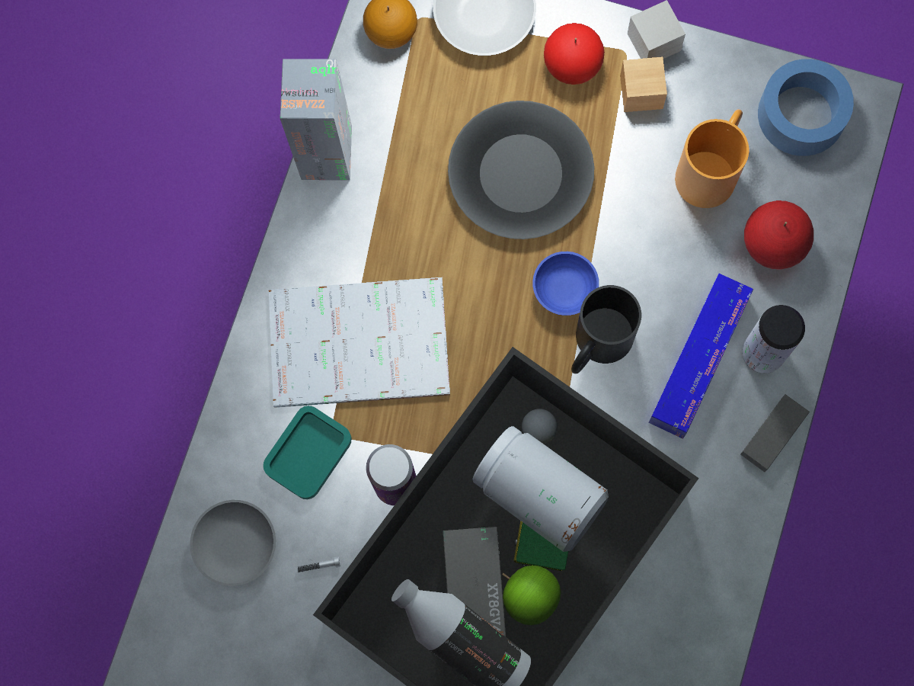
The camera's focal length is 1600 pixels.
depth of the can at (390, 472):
181 centimeters
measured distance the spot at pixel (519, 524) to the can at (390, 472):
20 centimeters
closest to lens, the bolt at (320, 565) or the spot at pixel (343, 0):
the bolt at (320, 565)
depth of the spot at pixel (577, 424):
195 centimeters
